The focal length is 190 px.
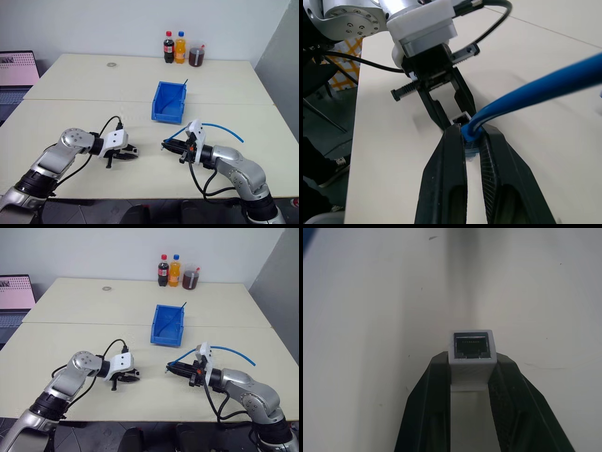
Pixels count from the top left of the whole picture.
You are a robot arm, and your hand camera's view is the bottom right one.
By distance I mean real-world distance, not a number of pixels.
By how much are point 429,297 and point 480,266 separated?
4.7 cm

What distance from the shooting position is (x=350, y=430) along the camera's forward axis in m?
0.107

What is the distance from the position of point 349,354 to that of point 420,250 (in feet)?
0.318

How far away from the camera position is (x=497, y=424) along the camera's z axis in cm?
8.0

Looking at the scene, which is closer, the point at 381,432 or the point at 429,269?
the point at 381,432

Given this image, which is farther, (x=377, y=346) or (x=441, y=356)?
(x=377, y=346)

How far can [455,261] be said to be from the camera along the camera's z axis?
14.4cm

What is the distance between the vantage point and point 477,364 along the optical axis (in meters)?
0.078

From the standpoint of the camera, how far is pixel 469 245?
5.84 inches

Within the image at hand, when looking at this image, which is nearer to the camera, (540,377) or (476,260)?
(540,377)

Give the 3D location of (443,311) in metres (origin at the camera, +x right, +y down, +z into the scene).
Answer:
(-0.006, -0.021, 0.131)

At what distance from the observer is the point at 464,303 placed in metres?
0.132

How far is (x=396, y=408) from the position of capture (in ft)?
0.361

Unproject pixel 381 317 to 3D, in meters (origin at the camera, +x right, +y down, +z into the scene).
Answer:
(-0.050, -0.016, 0.129)

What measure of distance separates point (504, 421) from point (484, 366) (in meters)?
0.023

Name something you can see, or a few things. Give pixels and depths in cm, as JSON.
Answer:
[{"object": "white coupler", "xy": [472, 351], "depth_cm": 8.0}]

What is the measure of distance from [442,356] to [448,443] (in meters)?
0.035

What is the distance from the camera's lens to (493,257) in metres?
0.143
